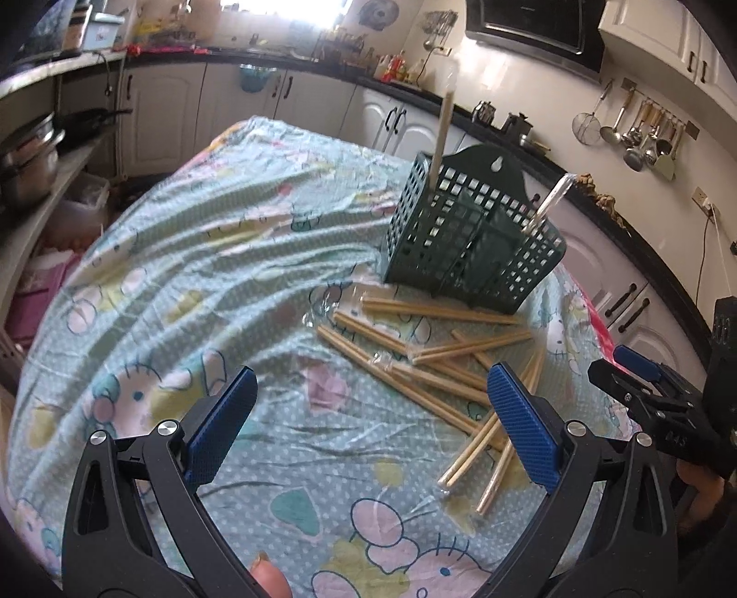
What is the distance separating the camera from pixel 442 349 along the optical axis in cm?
23.1

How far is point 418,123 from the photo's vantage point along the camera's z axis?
3.369 ft

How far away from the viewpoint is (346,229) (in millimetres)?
317

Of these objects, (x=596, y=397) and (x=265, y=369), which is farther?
(x=596, y=397)

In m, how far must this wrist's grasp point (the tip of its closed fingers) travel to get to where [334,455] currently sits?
0.069

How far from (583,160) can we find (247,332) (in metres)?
1.448

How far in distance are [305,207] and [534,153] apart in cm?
107.4

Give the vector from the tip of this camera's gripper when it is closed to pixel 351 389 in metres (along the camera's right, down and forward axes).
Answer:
(-0.011, 0.031, 0.057)

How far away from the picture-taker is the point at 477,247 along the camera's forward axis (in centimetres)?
25.5

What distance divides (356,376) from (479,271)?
0.554 feet

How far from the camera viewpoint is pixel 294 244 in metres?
0.273

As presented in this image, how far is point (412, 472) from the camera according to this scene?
155 millimetres

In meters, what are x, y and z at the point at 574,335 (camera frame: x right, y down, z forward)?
(0.323, 0.067, 0.356)

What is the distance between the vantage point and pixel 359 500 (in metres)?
0.133

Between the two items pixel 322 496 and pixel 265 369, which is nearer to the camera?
pixel 322 496

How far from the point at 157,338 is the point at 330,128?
1.604 metres

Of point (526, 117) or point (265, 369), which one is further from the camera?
point (526, 117)

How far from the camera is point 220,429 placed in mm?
73

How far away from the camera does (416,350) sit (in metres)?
0.227

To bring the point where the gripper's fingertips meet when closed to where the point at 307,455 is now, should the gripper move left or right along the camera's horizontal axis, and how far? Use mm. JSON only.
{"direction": "left", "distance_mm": 36}

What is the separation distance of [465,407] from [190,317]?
0.723 ft

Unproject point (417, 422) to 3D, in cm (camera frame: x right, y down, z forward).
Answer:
(3.4, 9.1, 18.4)

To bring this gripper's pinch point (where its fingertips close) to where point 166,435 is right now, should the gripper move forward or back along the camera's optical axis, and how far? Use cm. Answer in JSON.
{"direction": "back", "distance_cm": 7.4}

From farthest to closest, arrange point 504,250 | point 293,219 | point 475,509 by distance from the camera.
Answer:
point 293,219 → point 504,250 → point 475,509

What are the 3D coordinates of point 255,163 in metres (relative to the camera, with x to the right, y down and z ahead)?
(-0.176, -0.202, 0.386)

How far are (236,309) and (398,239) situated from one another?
0.150 m

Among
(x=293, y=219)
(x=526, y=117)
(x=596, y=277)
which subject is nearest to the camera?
(x=293, y=219)
